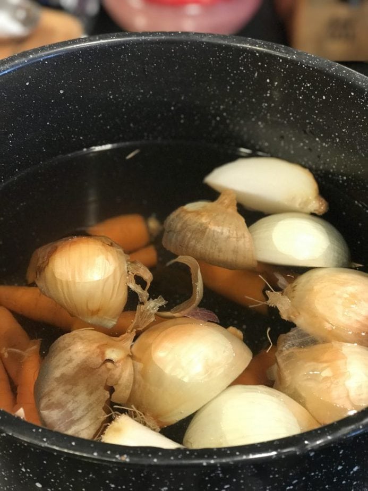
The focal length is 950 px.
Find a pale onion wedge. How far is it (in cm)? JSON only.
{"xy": [247, 418], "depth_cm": 51.5}
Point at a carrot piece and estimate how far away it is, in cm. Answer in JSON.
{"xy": [28, 382], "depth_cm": 55.2}
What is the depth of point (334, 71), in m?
0.65
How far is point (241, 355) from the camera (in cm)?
56.7
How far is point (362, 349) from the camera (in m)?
0.56
